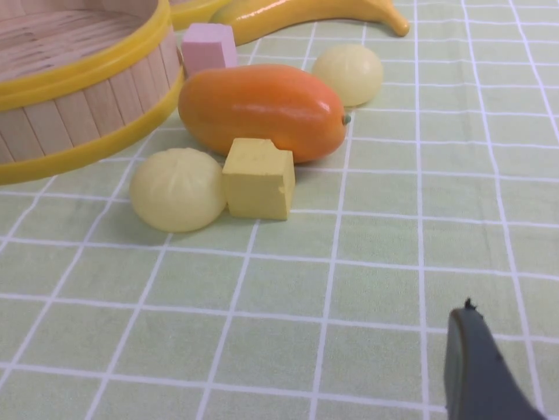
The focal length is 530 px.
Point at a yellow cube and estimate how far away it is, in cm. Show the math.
Location: (258, 167)
Opposite edges: (256, 218), (261, 139)
Span in pixels = √((261 − 256)² + (218 − 139)²) = 79 px
Real span ≈ 4.6 cm
Depth = focal length × real span / span in pixels = 530 × 4.6 / 79 = 30.9 cm
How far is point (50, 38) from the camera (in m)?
0.44
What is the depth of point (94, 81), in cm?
32.8
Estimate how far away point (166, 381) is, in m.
0.23
